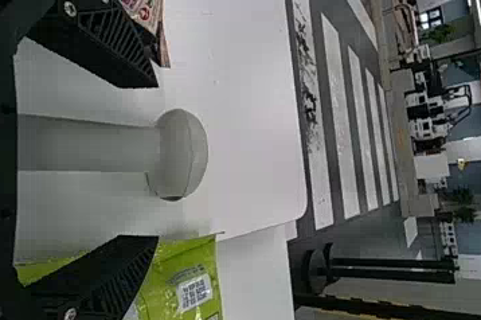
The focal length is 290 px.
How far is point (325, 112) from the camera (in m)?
2.880
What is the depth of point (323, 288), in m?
2.179
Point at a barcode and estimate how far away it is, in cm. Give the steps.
Position in the image: (194, 291)
Edges: (190, 281), (198, 304)
Apparent span = √((198 − 190)² + (304 − 281)²) = 24 px
Actual span ≈ 1.9 cm
Distance from the camera = focal length × actual span ÷ apparent span = 290 × 1.9 ÷ 24 = 23.0 cm
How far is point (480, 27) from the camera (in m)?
10.384
